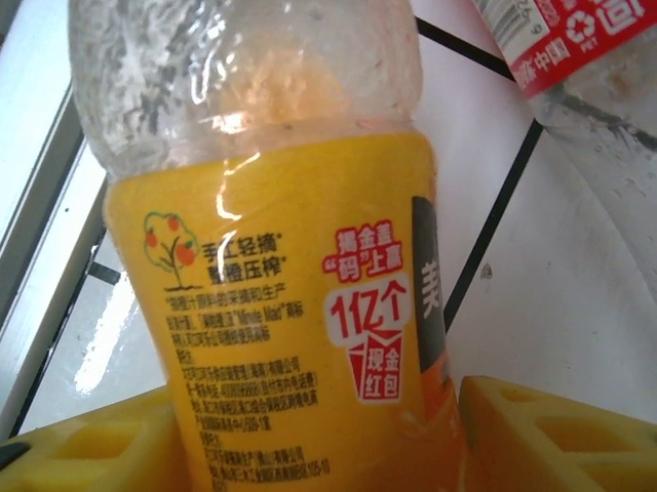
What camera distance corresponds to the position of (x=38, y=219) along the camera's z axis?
11.0cm

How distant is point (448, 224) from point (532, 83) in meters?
0.04

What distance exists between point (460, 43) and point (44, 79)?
11.4 cm

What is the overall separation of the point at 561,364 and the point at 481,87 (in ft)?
0.28

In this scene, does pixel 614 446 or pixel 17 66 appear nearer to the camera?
pixel 614 446

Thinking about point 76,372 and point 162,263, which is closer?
point 162,263

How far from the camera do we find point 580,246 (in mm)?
118

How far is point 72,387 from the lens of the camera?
4.52 inches

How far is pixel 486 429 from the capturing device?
7.8 centimetres

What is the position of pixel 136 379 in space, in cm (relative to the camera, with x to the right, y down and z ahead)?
(-5.5, 3.7, 11.6)

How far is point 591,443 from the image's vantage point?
0.07m

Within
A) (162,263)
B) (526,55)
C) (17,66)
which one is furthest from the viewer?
(17,66)

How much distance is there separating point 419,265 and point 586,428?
0.136 feet

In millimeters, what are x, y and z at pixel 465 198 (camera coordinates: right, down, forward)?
(39, -15, 116)

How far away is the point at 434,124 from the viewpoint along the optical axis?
114mm

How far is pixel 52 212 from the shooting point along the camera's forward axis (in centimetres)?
11.0

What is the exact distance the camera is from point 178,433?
70 millimetres

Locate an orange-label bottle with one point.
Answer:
(288, 309)
